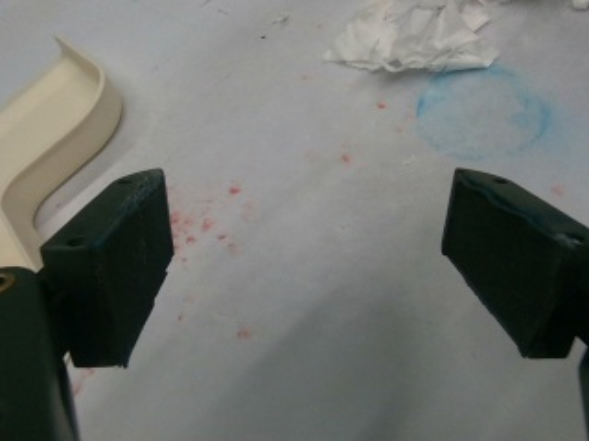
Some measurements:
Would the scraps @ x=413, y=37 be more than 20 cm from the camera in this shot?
No.
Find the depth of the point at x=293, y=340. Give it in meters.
~0.124 m.
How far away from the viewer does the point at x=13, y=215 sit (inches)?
~6.4 in.
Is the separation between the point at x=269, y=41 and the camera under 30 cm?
Yes.
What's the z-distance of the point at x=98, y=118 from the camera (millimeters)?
~185 mm.
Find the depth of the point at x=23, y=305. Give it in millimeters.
~64 mm.
